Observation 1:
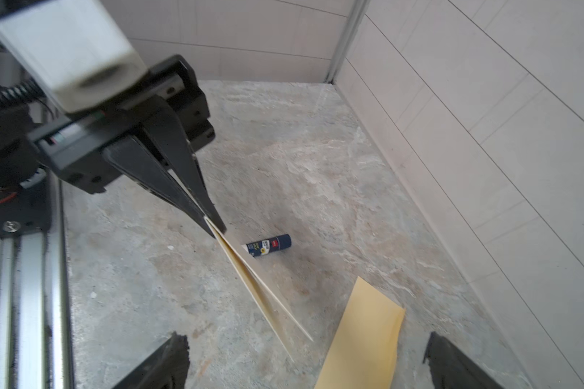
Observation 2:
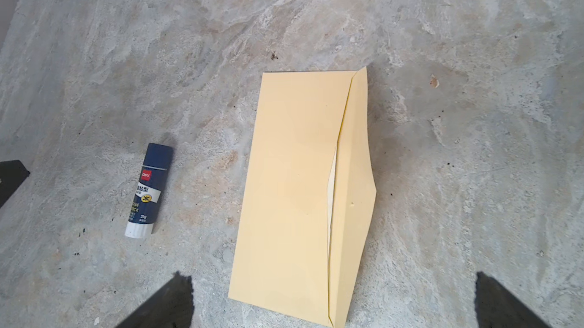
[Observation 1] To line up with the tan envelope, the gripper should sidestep right.
